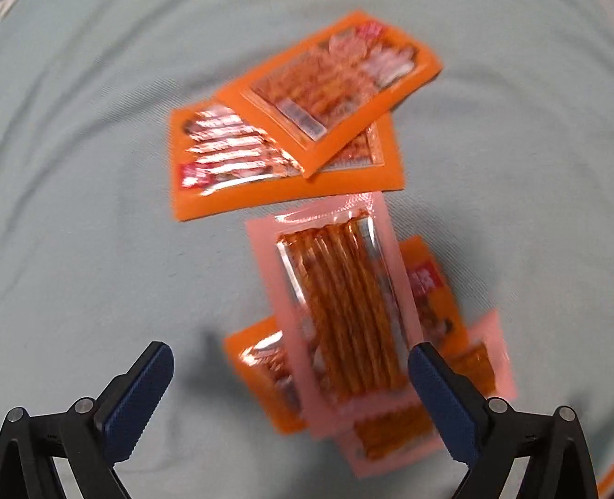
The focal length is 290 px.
**From the camera, how far is pixel (179, 40), in metres? Tell me briefly.**
Pixel (179, 40) has a depth from the camera of 0.142 meters.

**What distance separates pixel (175, 82) from the camera, in metres? Tell me briefly.**
The range from the camera to pixel (175, 82) is 0.141 meters.

**distance from camera to pixel (162, 134), in metres? Tell me briefly.**
From where the picture was taken, pixel (162, 134) is about 0.141 meters away.

